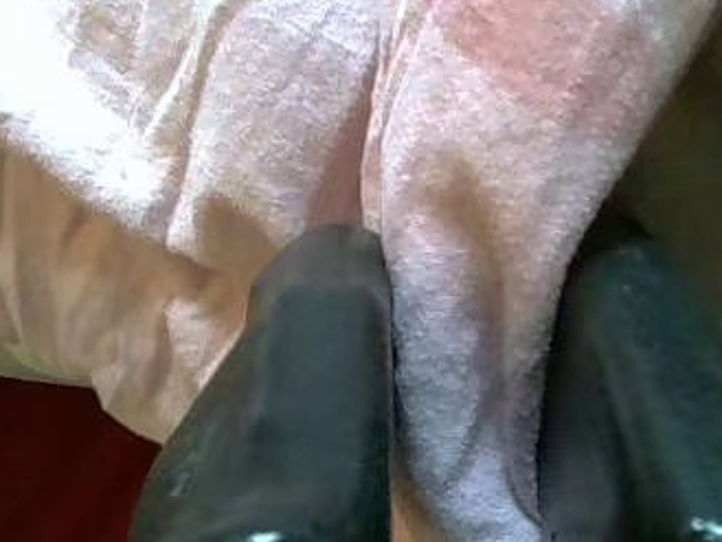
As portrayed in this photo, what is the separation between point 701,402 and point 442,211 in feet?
0.096

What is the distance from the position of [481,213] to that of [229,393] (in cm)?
2.6

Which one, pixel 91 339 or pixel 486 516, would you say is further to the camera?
pixel 91 339

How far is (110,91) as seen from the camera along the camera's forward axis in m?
0.133

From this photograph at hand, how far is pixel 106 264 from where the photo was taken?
170 millimetres

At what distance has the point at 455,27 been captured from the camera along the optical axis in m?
0.074

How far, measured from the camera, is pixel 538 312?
0.074 m

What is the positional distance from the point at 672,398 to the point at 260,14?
70 millimetres

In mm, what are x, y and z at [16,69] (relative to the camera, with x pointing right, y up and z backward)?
(-53, 31, -140)

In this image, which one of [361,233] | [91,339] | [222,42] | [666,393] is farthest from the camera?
[91,339]

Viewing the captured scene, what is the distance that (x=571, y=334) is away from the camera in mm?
70

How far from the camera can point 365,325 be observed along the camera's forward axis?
68mm

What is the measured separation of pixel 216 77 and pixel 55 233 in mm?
76

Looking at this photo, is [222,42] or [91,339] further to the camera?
[91,339]

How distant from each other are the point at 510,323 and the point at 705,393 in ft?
0.069

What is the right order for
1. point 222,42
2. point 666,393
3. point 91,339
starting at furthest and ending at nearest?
point 91,339 → point 222,42 → point 666,393

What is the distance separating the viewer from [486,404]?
80 millimetres

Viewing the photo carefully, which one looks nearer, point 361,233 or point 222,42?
point 361,233

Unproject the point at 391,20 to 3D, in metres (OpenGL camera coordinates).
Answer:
(0.003, 0.025, -0.089)

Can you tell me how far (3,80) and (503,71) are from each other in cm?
9.7

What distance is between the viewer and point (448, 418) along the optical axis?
0.081 metres

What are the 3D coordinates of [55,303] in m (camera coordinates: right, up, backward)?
(-0.065, -0.007, -0.191)

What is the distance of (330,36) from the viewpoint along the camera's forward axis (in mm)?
100
